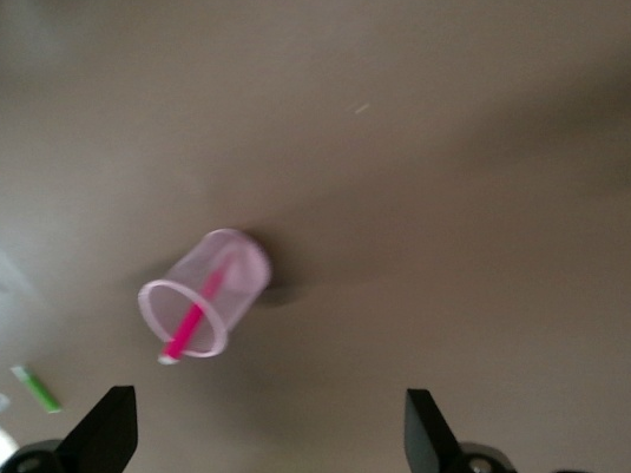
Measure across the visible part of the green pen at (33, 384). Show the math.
Real size ≈ 13.1 cm
Edges: (17, 366), (57, 412)
Apparent size = sqrt((57 - 17)^2 + (412 - 366)^2) = 61 px
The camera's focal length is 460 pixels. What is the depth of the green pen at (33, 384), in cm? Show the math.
Depth = focal length * real size / apparent size = 460 * 13.1 / 61 = 98.8 cm
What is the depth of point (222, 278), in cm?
42.4
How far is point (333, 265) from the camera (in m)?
0.439
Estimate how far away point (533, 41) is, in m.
0.278
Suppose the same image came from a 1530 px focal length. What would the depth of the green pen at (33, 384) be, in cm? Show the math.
Depth = focal length * real size / apparent size = 1530 * 13.1 / 61 = 328.6 cm
